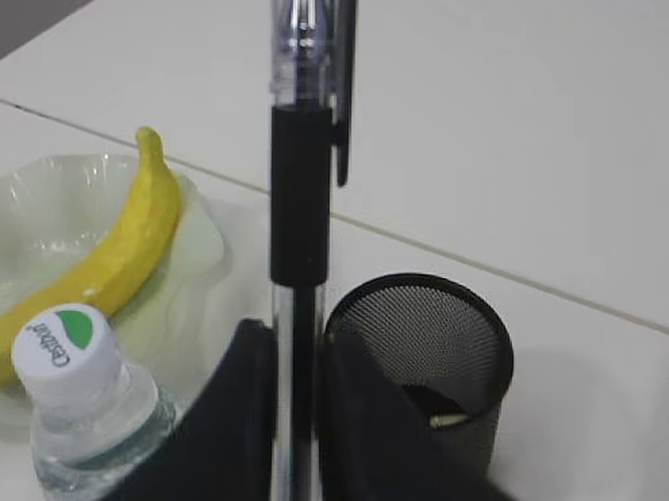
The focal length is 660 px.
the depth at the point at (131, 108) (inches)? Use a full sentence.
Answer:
The camera is separated from the point at (131, 108) by 25.2 inches.
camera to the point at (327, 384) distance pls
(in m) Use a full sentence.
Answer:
The camera sees the point at (327, 384) at a depth of 0.098 metres.
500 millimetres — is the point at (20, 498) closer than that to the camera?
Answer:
yes
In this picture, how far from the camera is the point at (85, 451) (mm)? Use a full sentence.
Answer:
Seen from the camera, the point at (85, 451) lies at a depth of 236 millimetres.
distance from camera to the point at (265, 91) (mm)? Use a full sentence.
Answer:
The point at (265, 91) appears at a camera distance of 644 millimetres.
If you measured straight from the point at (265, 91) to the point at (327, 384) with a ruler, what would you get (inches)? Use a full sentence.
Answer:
Taking depth into account, the point at (265, 91) and the point at (327, 384) are 22.7 inches apart.
